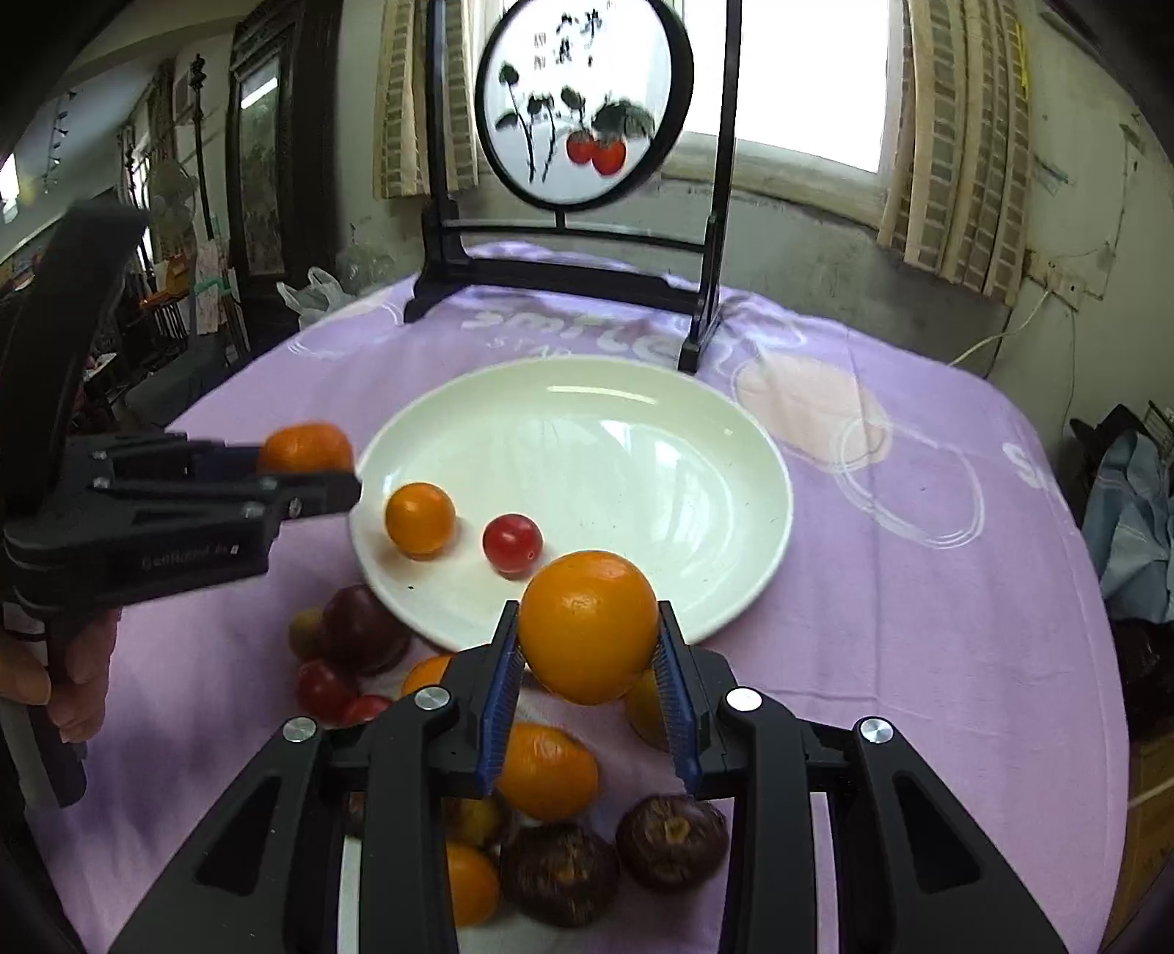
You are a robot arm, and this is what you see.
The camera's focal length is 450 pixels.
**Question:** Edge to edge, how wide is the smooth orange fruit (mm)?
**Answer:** approx. 34 mm

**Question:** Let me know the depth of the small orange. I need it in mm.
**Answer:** approx. 215 mm

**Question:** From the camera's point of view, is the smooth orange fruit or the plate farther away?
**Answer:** the plate

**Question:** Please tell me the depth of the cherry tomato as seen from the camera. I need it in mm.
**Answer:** approx. 214 mm

